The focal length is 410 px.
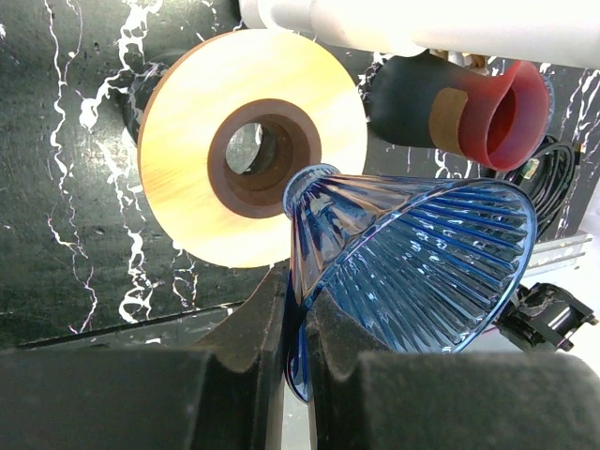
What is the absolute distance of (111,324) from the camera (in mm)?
356

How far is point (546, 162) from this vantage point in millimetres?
572

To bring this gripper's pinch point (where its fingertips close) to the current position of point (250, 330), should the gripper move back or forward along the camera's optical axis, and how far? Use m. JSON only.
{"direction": "back", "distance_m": 0.062}

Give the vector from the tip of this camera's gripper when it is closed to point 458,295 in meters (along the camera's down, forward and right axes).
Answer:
(0.009, 0.013, 0.066)

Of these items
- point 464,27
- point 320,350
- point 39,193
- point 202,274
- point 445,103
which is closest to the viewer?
point 320,350

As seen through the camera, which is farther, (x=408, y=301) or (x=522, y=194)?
(x=408, y=301)

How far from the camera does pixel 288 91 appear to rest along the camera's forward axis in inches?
7.56

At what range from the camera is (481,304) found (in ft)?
0.518

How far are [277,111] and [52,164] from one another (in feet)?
0.616

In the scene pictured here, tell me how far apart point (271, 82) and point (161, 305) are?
258 mm

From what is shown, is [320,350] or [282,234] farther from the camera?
[282,234]

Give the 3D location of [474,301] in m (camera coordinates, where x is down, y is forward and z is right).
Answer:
(0.030, 0.159, 0.069)

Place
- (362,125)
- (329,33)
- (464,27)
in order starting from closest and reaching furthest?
(464,27)
(329,33)
(362,125)

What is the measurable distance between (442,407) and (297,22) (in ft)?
0.802

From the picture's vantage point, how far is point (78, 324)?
341 millimetres

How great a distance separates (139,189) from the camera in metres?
0.320

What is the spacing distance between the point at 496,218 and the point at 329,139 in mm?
100

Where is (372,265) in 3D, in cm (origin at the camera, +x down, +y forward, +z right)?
(1.8, 17.6, 3.2)

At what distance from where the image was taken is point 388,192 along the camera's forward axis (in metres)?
0.122

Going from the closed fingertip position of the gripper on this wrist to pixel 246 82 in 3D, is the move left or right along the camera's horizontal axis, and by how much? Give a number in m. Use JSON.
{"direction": "left", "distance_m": 0.022}

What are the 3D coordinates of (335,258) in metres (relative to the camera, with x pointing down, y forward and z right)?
(0.009, 0.107, 0.009)

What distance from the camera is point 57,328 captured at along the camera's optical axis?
1.095 feet

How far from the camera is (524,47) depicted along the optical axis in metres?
0.125

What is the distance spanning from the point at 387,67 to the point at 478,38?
0.249 metres

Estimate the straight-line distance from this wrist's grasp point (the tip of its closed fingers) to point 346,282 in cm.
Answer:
3.2

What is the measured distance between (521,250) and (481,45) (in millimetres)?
73

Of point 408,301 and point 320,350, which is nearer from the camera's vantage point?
point 320,350
